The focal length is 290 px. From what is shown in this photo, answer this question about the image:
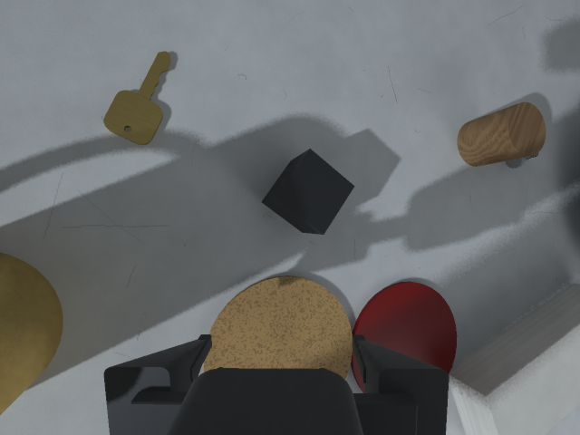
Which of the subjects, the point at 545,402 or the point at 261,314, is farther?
the point at 545,402

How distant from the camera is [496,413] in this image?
214mm

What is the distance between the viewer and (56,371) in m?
0.161

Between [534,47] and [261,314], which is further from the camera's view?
[534,47]

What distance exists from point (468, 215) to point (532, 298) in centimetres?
11.1

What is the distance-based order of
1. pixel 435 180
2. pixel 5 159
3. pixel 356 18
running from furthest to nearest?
pixel 435 180
pixel 356 18
pixel 5 159

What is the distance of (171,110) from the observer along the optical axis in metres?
0.181

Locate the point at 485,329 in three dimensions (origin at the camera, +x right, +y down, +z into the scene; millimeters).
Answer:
(173, 99, 260)

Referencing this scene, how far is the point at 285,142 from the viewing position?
20.4cm

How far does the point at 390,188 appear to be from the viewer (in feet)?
0.756

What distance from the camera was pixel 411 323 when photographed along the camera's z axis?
230 millimetres

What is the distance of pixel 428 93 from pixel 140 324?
0.893 feet

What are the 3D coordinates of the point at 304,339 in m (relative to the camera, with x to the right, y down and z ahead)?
(0.010, 0.084, 0.202)

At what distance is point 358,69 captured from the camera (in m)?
0.223

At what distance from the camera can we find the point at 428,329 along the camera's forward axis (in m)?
0.235

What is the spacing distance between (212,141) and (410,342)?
0.688 ft

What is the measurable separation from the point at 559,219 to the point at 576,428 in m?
0.212
